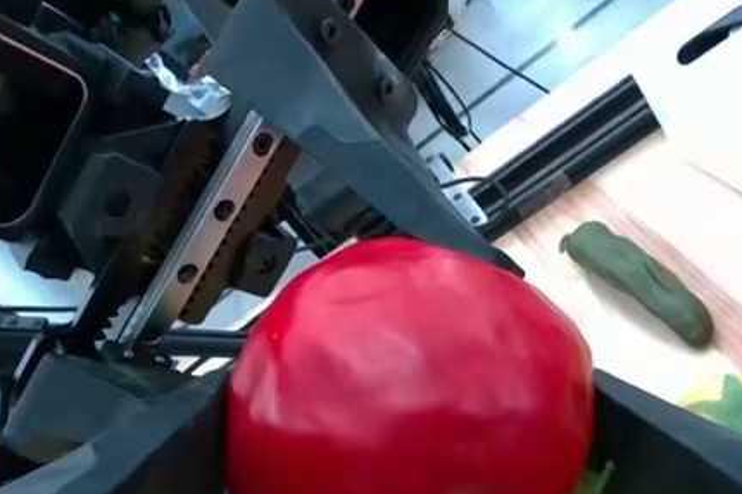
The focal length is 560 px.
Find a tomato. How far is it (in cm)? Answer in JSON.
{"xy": [409, 386], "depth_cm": 7.9}
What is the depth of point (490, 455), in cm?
7.8
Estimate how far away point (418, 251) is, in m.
0.09
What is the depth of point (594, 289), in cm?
41.3
